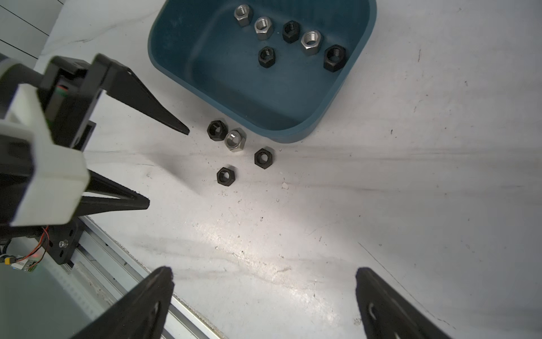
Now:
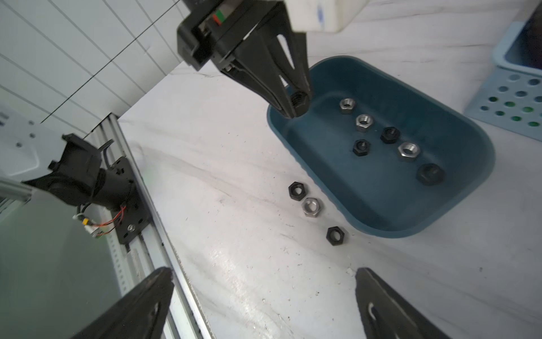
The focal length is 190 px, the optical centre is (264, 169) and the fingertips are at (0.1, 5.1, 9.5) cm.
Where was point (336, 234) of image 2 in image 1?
[263, 156]
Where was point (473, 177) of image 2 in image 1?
[361, 37]
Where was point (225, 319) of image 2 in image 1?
[187, 281]
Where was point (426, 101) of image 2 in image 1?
out of view
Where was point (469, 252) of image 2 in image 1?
[380, 120]
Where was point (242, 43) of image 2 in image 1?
out of view
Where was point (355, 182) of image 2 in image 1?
[269, 96]
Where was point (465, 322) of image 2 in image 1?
[386, 183]
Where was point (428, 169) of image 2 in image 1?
[331, 53]
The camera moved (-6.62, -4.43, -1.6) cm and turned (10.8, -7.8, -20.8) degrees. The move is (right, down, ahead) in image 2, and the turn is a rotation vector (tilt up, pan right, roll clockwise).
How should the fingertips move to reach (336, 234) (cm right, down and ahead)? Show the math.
Match in image 1: (263, 156)
Lens distortion: small
Corrected for the turn = (263, 156) rotated by (-10.8, 7.8, 20.8) degrees = (287, 196)
Parallax in x = 287 − 336 = -49 px
Pixels from centre = 287 − 264 = 23 px
Depth = (focal length × move right − pixels from centre × move ahead) ÷ parallax = (190 × (-6.62) − 23 × (-1.6)) ÷ (-49) = (-1257.8 − (-36.8)) ÷ (-49) = -1221 ÷ (-49) = 24.9 cm
Right of the camera ≈ 9.5 cm
Down from the camera ≈ 7.9 cm
From the fingertips = (right, down, depth) − fingertips = (9.5, 7.9, 24.9) − (0.1, 5.1, 9.5) = (9.4, 2.8, 15.4) cm
Between the fingers? no
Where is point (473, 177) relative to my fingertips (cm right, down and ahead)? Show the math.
Match in image 1: (361, 37)
Lens distortion: small, but non-square pixels can throw off triangulation
Estimated depth ≈ 18.5 cm
Right of the camera ≈ 20.5 cm
Down from the camera ≈ 0.7 cm
From the fingertips = (right, down, depth) − fingertips = (20.5, 0.7, 18.5) − (0.1, 5.1, 9.5) = (20.4, -4.4, 9.0) cm
Between the fingers? no
